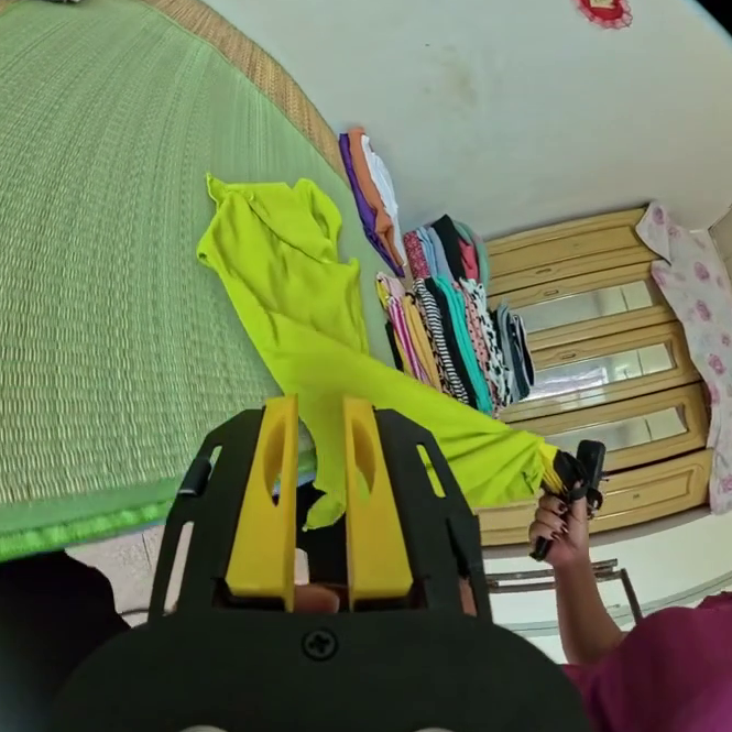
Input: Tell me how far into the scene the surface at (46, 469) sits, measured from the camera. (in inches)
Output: 5.1 in.
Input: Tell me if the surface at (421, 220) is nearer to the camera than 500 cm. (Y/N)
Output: Y
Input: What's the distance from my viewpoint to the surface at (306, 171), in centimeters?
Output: Roughly 74.5 cm from the viewpoint.
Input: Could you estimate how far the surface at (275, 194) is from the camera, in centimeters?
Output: Somewhere near 47.2 cm.
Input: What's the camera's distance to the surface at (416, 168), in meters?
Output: I'd say 1.519 m.
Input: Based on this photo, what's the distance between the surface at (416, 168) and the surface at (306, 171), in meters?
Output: Looks like 1.041 m.
